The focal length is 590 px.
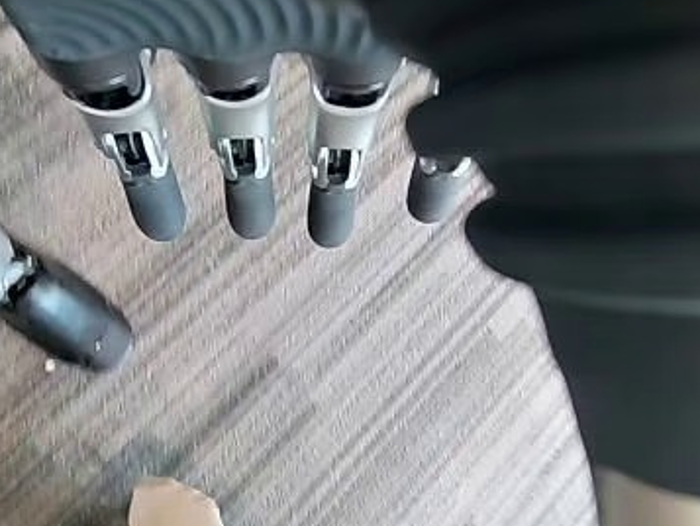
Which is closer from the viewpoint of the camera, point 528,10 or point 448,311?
point 528,10

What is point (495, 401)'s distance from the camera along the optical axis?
0.71 metres

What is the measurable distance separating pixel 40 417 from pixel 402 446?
0.38 meters

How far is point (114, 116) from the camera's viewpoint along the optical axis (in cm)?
12.7

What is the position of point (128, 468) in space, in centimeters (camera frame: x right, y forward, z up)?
(-21.3, 53.7, -19.7)

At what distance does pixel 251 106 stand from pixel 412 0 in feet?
0.30

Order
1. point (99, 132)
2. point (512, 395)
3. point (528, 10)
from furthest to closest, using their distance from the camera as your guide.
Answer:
point (512, 395)
point (99, 132)
point (528, 10)

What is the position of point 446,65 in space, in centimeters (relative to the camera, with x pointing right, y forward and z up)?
(1.0, 6.8, 2.1)

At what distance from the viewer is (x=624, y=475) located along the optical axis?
0.07m

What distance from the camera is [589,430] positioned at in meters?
0.08

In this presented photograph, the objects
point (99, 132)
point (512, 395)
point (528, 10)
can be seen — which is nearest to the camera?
point (528, 10)

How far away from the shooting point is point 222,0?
7.9 cm

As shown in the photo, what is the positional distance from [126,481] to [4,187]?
299 mm

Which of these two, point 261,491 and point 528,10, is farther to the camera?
point 261,491

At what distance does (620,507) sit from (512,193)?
0.04 meters

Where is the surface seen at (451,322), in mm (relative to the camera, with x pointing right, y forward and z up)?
(116, 703, -71)

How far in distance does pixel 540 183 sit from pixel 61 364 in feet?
1.80

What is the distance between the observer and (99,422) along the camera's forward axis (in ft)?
1.75

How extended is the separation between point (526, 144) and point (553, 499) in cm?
76.4

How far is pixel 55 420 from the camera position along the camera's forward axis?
521 millimetres

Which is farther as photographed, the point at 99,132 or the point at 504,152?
the point at 99,132

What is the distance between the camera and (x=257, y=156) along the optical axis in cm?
17.3

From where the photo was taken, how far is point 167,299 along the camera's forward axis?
579 millimetres
